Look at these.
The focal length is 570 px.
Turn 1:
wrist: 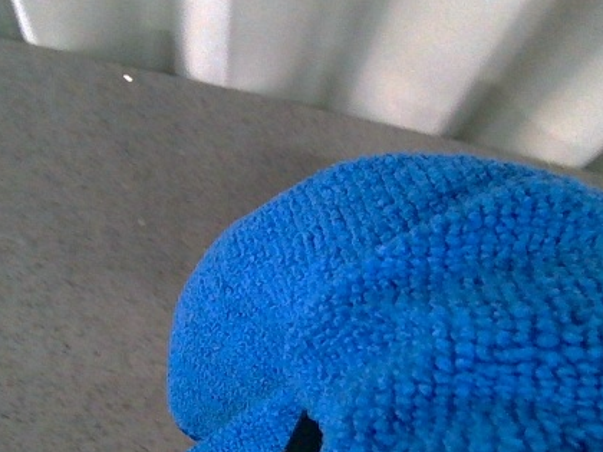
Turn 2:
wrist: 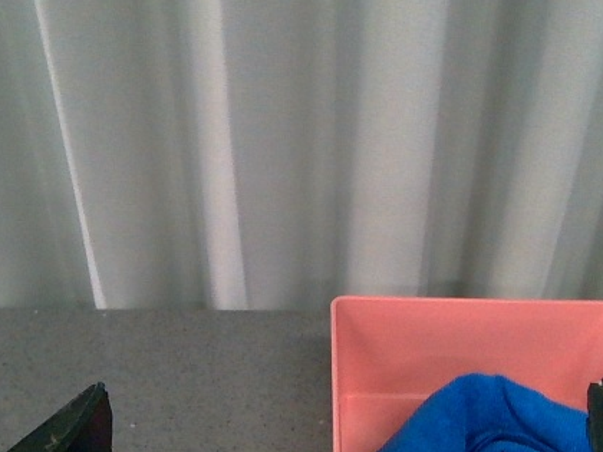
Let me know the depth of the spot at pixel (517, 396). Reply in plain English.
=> In this image, the depth of the spot at pixel (517, 396) is roughly 17.2 inches.
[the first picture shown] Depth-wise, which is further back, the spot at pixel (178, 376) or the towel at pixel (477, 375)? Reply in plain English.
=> Given the spot at pixel (178, 376) and the towel at pixel (477, 375), the farther one from the lens is the spot at pixel (178, 376).
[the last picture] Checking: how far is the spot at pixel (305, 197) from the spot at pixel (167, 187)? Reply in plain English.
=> The straight-line distance between the spot at pixel (305, 197) and the spot at pixel (167, 187) is 6.3 inches.
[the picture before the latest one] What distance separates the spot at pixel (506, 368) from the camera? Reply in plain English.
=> Along the camera's viewing axis, the spot at pixel (506, 368) is 2.4 inches out.
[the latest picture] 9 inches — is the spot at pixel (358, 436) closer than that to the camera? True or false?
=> False
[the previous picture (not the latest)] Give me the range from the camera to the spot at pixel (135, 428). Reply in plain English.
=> The z-distance from the camera to the spot at pixel (135, 428) is 15.4 inches.
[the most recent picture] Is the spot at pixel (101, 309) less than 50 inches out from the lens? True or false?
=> True
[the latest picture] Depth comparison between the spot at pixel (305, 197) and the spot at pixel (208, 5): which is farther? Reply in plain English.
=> Between the spot at pixel (208, 5) and the spot at pixel (305, 197), the one that lies farther from the camera is the spot at pixel (305, 197).
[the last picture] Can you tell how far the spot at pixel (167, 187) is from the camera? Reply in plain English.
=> From where the picture was taken, the spot at pixel (167, 187) is about 26.1 inches away.
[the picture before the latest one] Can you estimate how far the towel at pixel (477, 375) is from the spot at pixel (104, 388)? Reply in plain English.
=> The distance separating the spot at pixel (104, 388) and the towel at pixel (477, 375) is roughly 15.3 inches.
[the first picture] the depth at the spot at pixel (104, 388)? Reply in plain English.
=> The spot at pixel (104, 388) has a depth from the camera of 15.8 inches.
